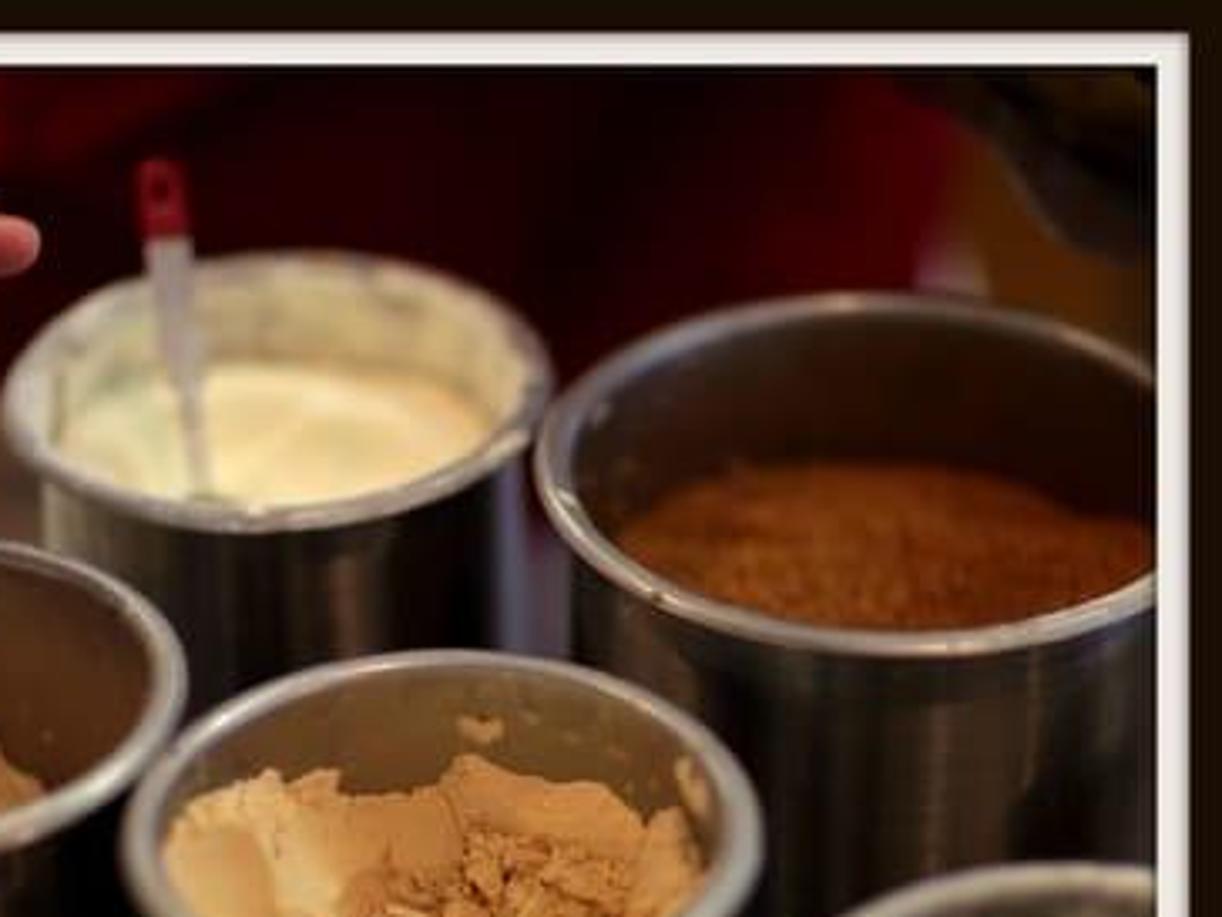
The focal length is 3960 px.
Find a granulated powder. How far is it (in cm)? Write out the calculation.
Location: (881, 542)
Edges: (619, 535), (1149, 555)
Size in pixels = √((1149 - 619)² + (555 - 535)²) = 530 px
Actual size ≈ 16.7 cm
Depth = focal length · actual size / size in pixels = 3960 · 16.7 / 530 = 124.8 cm
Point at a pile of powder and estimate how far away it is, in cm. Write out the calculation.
Location: (428, 878)
Edges: (166, 864), (696, 878)
Size in pixels = √((696 - 166)² + (878 - 864)²) = 530 px
Actual size ≈ 13.8 cm
Depth = focal length · actual size / size in pixels = 3960 · 13.8 / 530 = 103.1 cm
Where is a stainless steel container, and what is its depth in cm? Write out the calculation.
Location: (874, 696)
Edges: (733, 314), (1008, 858)
Size in pixels = √((1008 - 733)² + (858 - 314)²) = 610 px
Actual size ≈ 16.8 cm
Depth = focal length · actual size / size in pixels = 3960 · 16.8 / 610 = 109.1 cm
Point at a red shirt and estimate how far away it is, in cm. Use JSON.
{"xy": [458, 183], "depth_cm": 147.2}
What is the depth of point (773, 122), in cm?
146.2
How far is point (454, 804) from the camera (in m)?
1.057
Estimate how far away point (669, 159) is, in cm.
148.4
